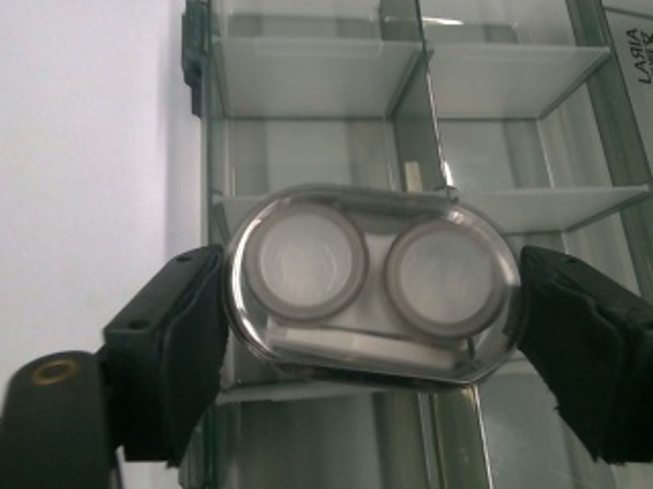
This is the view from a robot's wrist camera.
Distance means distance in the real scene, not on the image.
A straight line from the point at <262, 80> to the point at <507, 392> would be 0.133 m long.
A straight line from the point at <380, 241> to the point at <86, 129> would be 0.124 m long.
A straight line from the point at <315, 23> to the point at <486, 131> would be 0.081 m long.
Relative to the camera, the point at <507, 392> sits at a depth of 0.151 m.
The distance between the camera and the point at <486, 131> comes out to 0.175 m.
